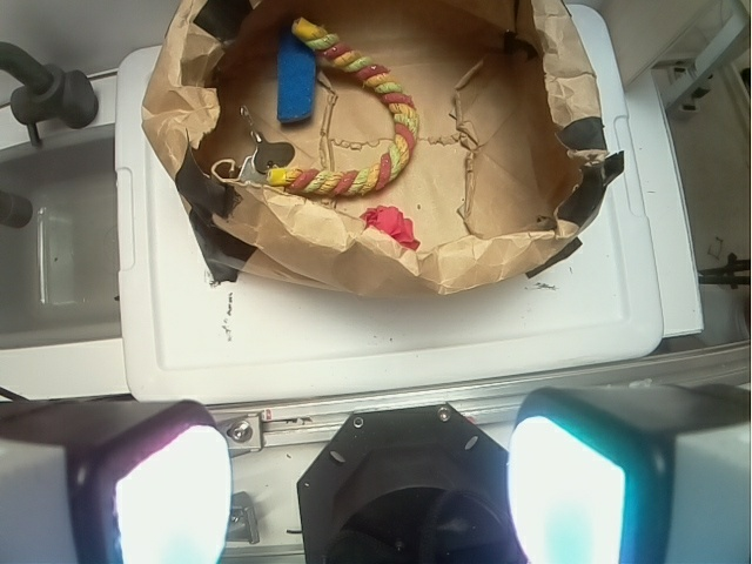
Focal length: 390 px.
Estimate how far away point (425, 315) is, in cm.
30.8
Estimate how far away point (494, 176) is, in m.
0.31
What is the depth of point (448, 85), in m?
0.31
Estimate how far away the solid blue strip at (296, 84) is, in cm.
30.1
